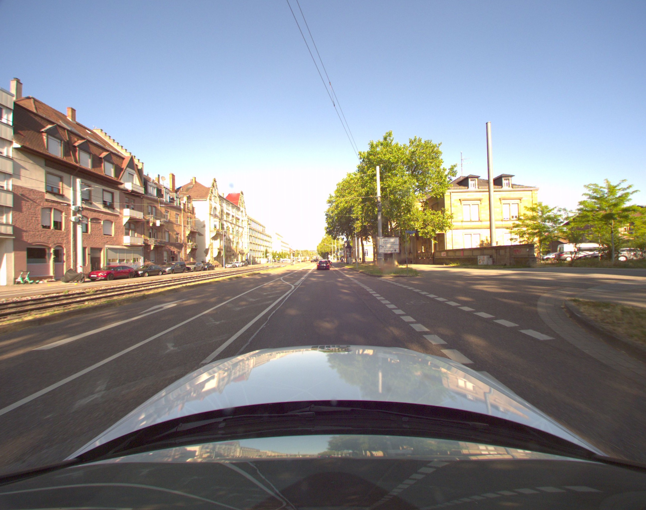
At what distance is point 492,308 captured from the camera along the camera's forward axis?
619cm

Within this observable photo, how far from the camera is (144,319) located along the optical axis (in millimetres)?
6108

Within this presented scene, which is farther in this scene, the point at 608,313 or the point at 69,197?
the point at 69,197

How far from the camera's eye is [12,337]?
475 centimetres

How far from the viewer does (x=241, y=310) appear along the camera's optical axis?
6.89 metres

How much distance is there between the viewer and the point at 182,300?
29.0 ft

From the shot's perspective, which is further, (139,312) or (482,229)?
(482,229)

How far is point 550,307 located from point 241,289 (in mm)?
11327

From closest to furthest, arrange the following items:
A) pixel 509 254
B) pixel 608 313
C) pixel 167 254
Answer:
pixel 608 313, pixel 509 254, pixel 167 254

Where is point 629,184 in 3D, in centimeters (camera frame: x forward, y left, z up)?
(1797, -2245, 504)

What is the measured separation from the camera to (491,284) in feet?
33.4

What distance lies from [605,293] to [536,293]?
5.26 ft

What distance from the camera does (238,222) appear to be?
76.6m

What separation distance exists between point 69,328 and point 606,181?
106 feet

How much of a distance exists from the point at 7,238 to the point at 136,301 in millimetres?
22734

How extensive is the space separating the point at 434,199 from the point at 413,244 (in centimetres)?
710

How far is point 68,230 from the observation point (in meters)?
25.0

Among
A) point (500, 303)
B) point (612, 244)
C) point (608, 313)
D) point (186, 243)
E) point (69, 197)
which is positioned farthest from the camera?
point (186, 243)

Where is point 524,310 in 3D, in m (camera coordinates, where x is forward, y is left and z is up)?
(5.76, -4.68, -1.35)

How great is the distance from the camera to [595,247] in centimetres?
2278

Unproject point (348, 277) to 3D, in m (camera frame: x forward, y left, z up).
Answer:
(19.54, -1.66, -1.88)

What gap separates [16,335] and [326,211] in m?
49.5

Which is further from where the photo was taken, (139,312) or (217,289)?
(217,289)
